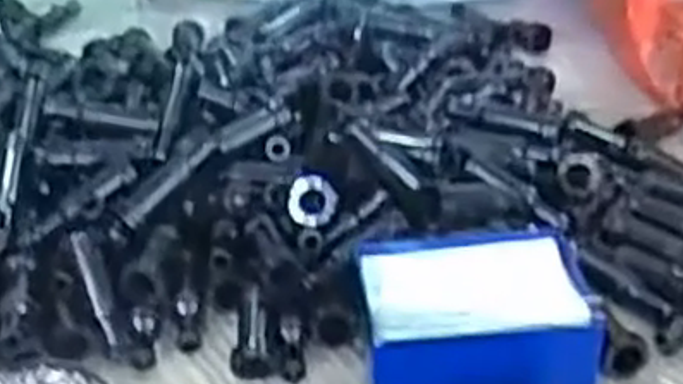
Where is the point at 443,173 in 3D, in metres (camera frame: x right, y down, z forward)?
(0.055, -0.011, 0.641)

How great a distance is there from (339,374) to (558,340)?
0.361 ft

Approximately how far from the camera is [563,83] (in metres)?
0.873

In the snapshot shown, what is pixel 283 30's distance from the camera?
86.7 centimetres

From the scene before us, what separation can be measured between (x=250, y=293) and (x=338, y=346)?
5.2 cm

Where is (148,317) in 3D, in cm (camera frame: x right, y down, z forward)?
(-10.1, 6.6, 60.6)

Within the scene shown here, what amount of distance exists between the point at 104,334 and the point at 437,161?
202 mm

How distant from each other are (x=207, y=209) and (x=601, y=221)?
22.2 centimetres

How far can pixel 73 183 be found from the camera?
647 millimetres

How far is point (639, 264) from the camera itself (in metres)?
0.637

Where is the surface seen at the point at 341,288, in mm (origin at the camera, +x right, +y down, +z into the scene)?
(0, 50, 607)

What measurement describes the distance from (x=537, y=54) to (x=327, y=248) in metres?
0.328

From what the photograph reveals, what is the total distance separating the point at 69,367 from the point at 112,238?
0.244 feet

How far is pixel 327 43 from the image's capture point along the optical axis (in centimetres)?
78.0

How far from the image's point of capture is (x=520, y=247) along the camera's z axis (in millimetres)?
604

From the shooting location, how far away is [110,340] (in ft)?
1.932

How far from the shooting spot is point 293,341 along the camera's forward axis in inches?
23.30

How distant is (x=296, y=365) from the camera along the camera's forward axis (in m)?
0.581
